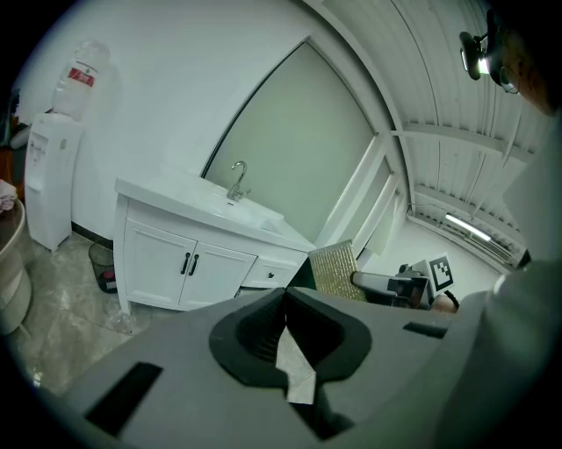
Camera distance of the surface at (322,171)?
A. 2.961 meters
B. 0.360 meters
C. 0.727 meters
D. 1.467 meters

D.

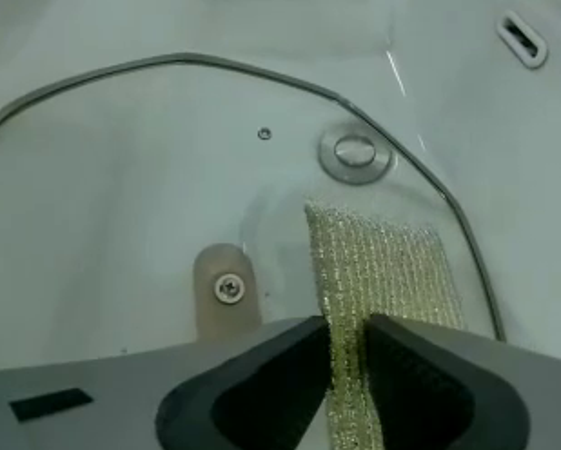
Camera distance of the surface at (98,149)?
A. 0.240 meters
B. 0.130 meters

A.

